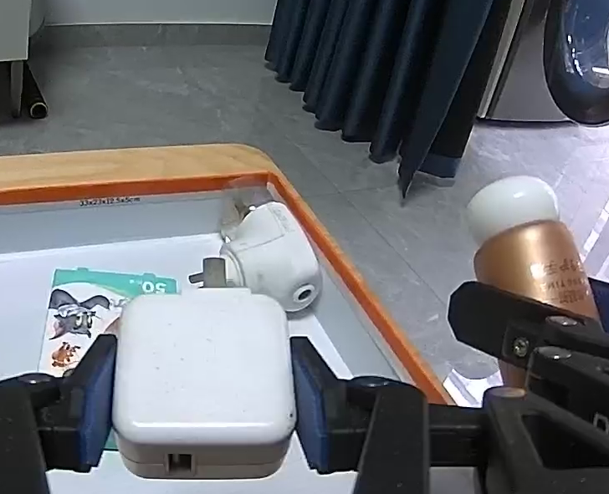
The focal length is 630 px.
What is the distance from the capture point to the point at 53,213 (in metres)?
0.376

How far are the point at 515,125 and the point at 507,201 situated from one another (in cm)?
185.7

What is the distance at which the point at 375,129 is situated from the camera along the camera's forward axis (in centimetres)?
149.9

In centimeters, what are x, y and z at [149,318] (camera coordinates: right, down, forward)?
(-3.6, 1.7, 14.3)

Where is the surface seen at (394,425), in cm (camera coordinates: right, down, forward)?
(1.5, 2.8, 9.5)

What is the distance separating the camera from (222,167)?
0.531m

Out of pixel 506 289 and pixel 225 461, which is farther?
pixel 506 289

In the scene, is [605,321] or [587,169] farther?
[587,169]

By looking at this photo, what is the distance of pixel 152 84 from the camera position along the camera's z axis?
1.508 m

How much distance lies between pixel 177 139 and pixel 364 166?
0.429 meters

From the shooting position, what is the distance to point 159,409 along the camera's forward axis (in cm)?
12.7

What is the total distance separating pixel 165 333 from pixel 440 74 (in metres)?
1.172

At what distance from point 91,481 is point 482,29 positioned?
1163mm

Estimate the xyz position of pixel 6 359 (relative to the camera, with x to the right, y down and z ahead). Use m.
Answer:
(-0.162, 0.065, 0.313)

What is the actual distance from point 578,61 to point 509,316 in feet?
5.358

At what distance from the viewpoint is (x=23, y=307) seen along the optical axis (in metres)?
0.346

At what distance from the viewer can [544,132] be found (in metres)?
1.944

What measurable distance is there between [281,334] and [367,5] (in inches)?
52.41

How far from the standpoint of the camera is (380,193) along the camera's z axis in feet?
4.438

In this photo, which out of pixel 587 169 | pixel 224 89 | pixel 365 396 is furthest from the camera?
pixel 587 169

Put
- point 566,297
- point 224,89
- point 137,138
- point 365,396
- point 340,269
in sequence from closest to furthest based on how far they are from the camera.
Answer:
point 365,396 < point 566,297 < point 340,269 < point 137,138 < point 224,89

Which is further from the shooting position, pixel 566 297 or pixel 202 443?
pixel 566 297

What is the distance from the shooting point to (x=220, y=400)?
13.0cm
